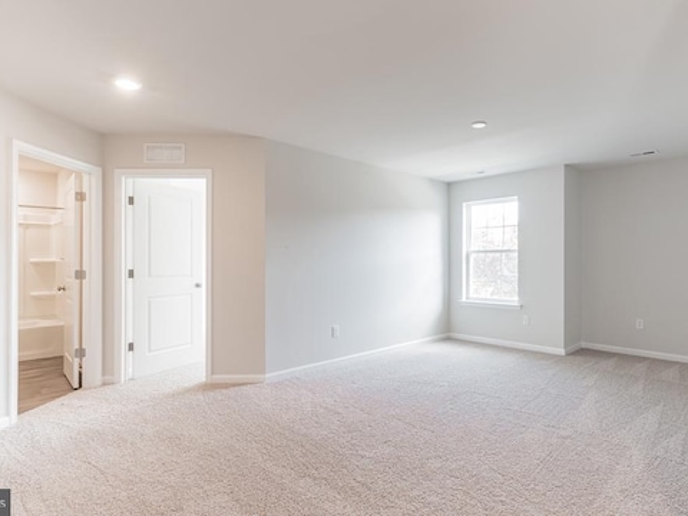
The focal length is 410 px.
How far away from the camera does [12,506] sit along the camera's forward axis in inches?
84.9

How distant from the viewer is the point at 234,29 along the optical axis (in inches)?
87.5

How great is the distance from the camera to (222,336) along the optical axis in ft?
13.5

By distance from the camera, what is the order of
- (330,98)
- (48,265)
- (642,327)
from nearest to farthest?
(330,98)
(642,327)
(48,265)

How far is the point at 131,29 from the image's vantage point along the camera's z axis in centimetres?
227

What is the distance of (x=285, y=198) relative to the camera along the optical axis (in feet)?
14.2

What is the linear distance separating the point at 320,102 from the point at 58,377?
3918 mm

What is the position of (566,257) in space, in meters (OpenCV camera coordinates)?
(2.85, -0.01, 4.98)

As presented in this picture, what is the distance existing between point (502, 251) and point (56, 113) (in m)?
5.17

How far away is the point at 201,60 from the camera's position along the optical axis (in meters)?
2.60

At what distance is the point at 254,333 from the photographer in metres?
4.12

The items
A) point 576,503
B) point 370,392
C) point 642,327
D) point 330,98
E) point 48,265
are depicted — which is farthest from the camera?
point 48,265

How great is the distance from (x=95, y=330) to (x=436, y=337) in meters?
4.22

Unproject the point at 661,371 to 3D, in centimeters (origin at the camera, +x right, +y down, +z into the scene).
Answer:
(334, 120, 399)

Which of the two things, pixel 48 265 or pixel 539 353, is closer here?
pixel 539 353

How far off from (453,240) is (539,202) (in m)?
1.45

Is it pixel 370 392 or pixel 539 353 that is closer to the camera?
pixel 370 392

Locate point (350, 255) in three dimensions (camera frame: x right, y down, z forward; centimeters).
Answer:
(9, -2, 493)

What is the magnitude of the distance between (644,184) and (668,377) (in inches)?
92.4

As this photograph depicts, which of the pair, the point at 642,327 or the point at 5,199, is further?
the point at 642,327

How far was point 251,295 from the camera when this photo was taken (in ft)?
13.5

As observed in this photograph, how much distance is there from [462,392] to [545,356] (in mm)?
1883

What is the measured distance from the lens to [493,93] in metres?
2.88
